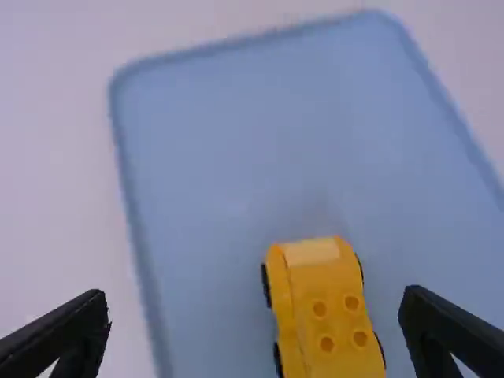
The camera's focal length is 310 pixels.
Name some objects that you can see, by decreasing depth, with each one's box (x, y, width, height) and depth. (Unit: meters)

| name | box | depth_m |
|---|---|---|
| blue tray | [111, 12, 393, 366] | 0.239 |
| yellow toy car | [261, 236, 124, 142] | 0.151 |

